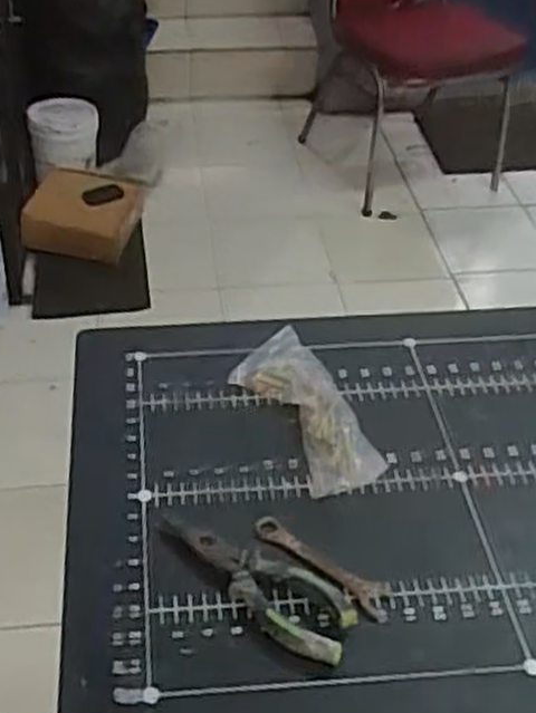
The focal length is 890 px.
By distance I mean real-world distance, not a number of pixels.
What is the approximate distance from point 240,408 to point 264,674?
25.1 centimetres

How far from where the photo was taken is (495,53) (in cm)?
250.7

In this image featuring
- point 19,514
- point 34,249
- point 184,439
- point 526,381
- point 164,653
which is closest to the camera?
point 164,653

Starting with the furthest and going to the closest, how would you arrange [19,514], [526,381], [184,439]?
[19,514]
[526,381]
[184,439]

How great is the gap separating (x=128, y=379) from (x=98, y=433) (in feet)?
0.249

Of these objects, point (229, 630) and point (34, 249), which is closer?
point (229, 630)

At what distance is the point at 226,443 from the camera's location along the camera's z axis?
2.430 ft

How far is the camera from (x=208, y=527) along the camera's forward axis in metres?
0.676

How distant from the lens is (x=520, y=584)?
2.147ft

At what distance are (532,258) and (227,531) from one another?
2397 mm

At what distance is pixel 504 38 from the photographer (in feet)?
8.257

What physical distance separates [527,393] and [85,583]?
42.8 centimetres

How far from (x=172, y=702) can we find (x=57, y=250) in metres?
2.251

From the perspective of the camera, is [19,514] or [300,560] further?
[19,514]

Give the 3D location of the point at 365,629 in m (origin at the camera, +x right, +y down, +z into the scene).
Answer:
(0.066, 0.187, 0.620)

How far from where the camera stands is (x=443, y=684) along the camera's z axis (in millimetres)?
599

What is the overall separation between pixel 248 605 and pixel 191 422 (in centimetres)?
19.0

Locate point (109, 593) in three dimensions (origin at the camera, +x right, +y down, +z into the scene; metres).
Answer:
(-0.112, 0.167, 0.628)

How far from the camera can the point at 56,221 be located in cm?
259.8

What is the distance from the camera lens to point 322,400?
2.467 feet

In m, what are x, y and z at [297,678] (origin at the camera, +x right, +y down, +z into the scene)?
(0.019, 0.211, 0.593)

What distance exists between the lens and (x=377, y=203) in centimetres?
286.7

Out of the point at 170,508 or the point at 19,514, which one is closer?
the point at 170,508
